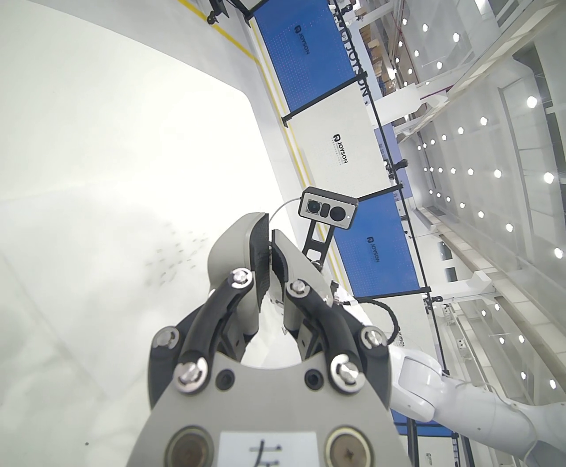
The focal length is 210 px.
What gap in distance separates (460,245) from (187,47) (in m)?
7.343

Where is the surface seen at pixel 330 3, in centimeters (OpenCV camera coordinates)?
(63.7, -264.6, 223.5)

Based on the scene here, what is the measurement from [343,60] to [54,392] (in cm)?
323.9

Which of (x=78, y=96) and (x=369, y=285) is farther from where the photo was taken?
(x=369, y=285)

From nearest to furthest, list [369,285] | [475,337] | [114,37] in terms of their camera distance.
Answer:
[114,37]
[369,285]
[475,337]

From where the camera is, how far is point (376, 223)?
2.724m

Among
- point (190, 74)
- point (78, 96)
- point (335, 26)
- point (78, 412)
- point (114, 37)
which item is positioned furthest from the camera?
point (335, 26)

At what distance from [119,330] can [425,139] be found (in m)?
8.676

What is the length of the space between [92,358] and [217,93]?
0.515m

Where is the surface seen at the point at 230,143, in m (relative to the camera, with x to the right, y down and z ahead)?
(-0.100, -0.199, 0.465)

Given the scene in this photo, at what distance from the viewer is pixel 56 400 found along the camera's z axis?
15.7 centimetres

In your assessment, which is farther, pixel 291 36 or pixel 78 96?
pixel 291 36

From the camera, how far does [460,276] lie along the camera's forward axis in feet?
18.932

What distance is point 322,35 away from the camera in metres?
2.372

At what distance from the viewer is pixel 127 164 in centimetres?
25.7

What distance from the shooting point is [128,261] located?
23.5 cm

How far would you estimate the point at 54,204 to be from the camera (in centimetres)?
18.6

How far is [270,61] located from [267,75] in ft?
0.556

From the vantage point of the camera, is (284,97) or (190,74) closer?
(190,74)

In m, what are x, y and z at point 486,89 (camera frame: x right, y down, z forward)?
(5.033, -3.442, 4.504)

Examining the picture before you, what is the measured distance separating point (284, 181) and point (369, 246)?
4.783ft

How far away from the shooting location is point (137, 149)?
10.75 inches

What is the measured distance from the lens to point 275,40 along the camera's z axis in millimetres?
2601
